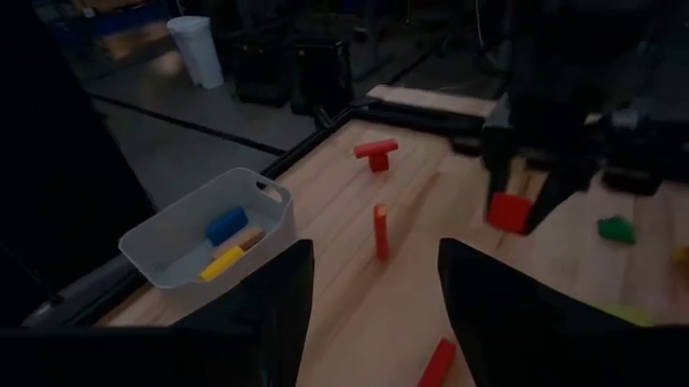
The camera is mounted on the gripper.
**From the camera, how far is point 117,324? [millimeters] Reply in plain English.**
From where the picture was taken, point 117,324 is about 433 millimetres away.

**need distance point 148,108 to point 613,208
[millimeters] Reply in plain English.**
Going straight from point 148,108 to point 613,208 covers 3731 millimetres.

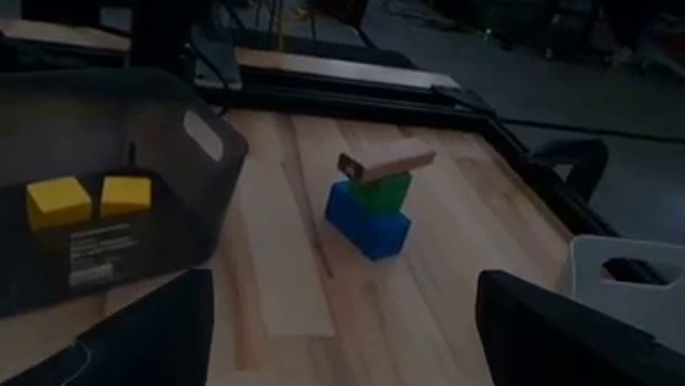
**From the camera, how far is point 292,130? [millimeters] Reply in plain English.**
From where the picture was taken, point 292,130 is about 562 millimetres away.

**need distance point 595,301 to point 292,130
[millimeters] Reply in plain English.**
Going straight from point 595,301 to point 292,130 covers 310 millimetres.

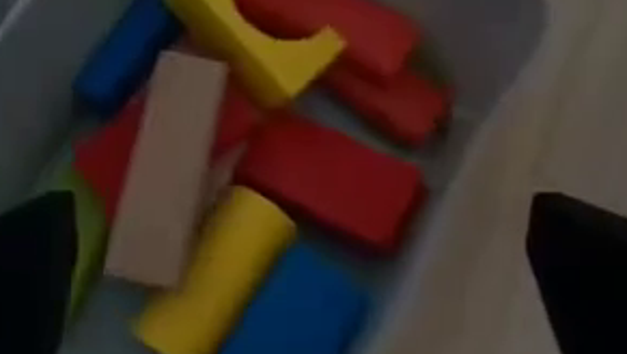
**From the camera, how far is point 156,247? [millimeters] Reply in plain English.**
From where the picture was taken, point 156,247 is about 215 millimetres away.

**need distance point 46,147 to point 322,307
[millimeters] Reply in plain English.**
Going straight from point 46,147 to point 322,307 covers 115 millimetres.

